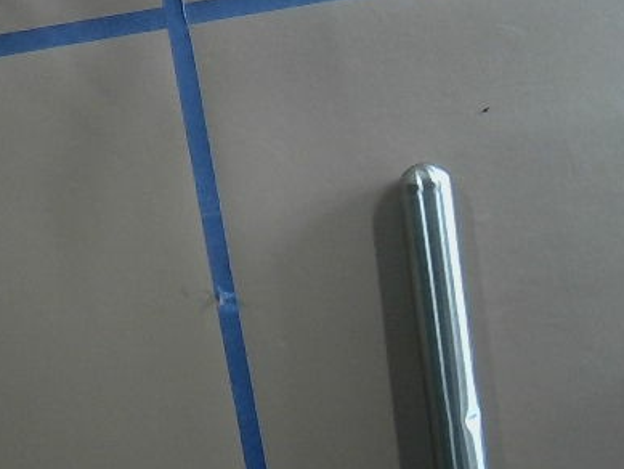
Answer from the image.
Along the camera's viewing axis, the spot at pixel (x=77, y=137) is 33.4cm out.
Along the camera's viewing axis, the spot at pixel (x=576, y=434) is 37.9cm out.
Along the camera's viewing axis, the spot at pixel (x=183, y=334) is 34.9cm out.
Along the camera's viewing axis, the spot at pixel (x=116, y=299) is 34.3cm out.
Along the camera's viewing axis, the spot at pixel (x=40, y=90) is 33.0cm out.
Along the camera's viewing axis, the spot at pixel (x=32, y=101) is 33.0cm out.
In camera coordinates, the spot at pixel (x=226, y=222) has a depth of 34.7cm.
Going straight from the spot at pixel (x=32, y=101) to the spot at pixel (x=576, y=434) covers 30.4cm.
